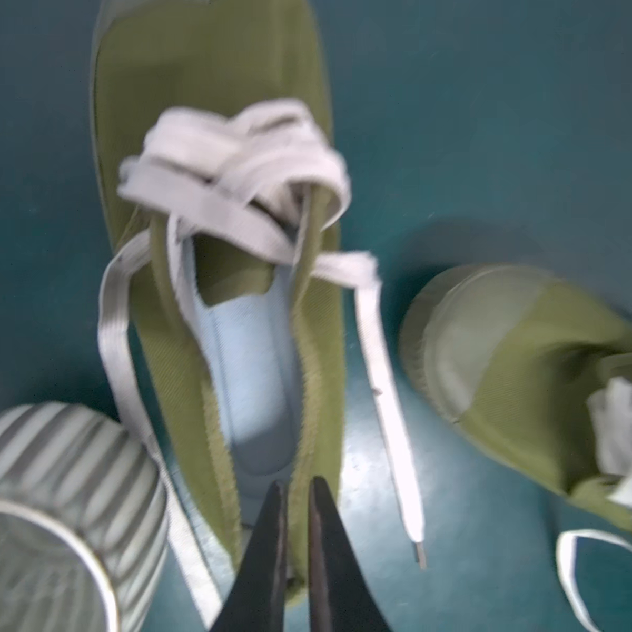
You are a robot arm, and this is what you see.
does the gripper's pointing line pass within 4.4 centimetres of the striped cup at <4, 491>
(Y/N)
N
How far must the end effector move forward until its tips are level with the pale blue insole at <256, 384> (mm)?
Estimated 84 millimetres.
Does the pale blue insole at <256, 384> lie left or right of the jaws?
That's left.
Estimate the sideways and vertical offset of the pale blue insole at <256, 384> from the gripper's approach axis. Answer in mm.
Shift 21 millimetres to the left and 27 millimetres down.
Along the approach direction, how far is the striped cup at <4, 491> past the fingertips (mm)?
Looks like 8 millimetres.
